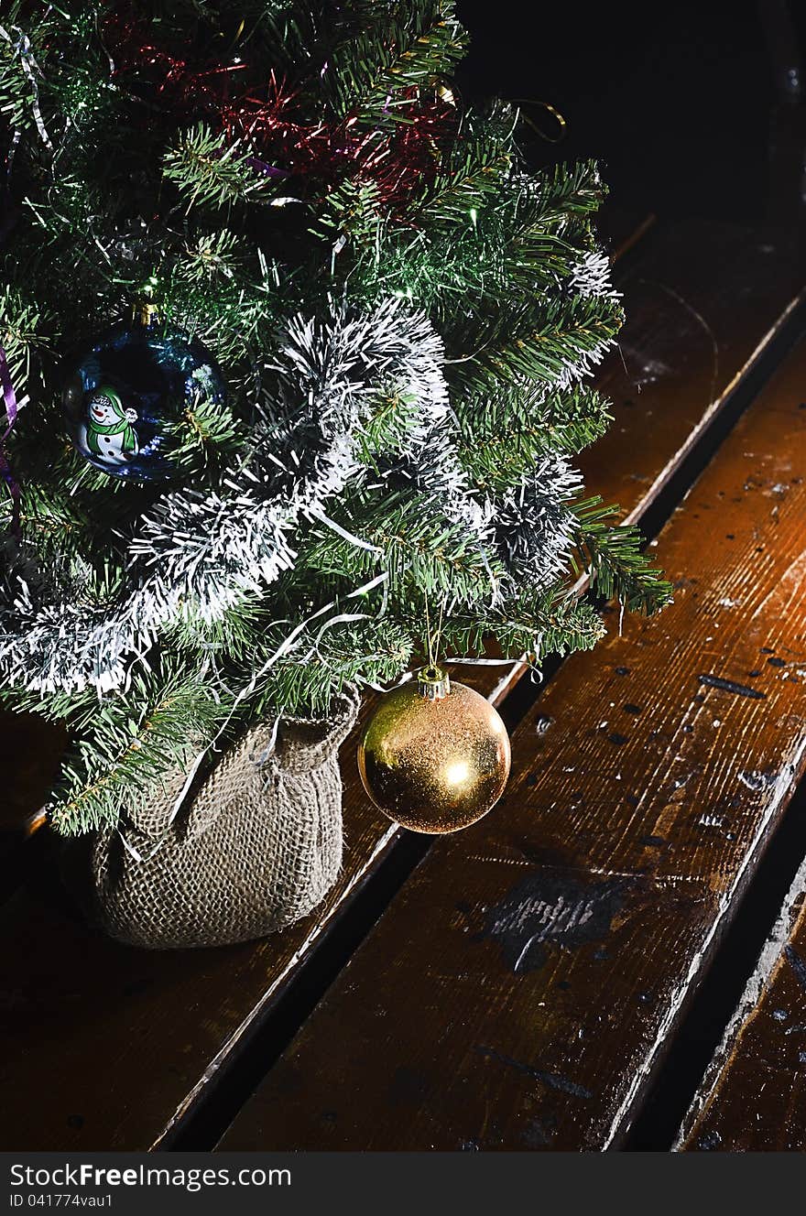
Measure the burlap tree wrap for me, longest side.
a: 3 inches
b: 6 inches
b
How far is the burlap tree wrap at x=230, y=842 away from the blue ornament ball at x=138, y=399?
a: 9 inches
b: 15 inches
a
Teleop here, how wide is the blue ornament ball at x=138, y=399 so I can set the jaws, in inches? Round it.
2 inches
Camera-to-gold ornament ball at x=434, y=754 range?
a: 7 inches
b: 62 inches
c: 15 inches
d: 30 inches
d
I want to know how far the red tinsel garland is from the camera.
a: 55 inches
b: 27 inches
b
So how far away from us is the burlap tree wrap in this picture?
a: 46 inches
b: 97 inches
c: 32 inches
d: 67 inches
c
